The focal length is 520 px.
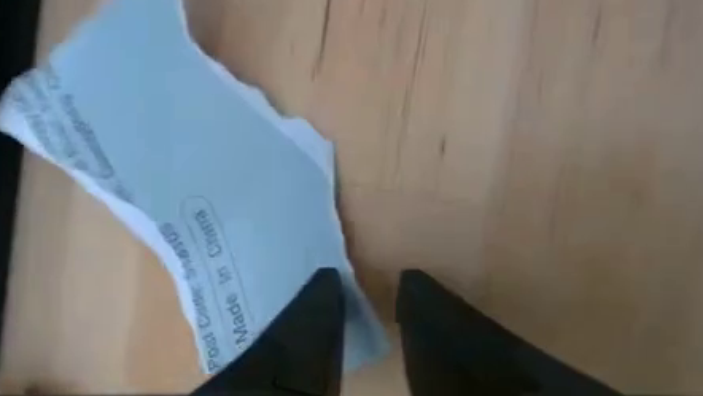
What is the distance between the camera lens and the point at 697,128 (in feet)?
0.30

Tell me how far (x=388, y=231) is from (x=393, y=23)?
0.149ft

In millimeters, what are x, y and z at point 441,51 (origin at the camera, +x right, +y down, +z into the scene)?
(19, -31, 109)

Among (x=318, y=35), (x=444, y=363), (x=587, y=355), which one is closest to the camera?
(x=444, y=363)

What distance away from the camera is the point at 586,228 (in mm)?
99

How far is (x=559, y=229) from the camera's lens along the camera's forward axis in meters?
0.10

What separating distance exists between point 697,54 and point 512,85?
3.1 cm

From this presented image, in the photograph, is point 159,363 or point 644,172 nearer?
point 644,172

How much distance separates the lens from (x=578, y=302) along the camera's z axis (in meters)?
0.10

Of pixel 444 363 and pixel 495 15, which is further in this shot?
pixel 495 15

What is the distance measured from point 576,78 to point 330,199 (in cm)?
5.5

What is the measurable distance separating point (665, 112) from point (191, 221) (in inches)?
4.09

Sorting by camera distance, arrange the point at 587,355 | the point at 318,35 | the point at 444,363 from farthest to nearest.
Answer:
1. the point at 318,35
2. the point at 587,355
3. the point at 444,363

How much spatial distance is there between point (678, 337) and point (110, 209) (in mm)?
130

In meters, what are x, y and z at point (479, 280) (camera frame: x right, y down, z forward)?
(0.026, 0.017, 0.106)

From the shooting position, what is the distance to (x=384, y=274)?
11.3 cm

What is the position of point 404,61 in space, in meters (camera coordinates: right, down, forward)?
(0.011, -0.029, 0.112)

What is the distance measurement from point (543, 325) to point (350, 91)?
6.3 cm

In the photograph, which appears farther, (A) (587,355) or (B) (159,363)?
(B) (159,363)

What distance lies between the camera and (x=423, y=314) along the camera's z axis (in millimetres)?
85

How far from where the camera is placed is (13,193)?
155mm

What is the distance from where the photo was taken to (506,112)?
105 mm

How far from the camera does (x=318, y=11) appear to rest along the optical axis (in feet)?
0.39
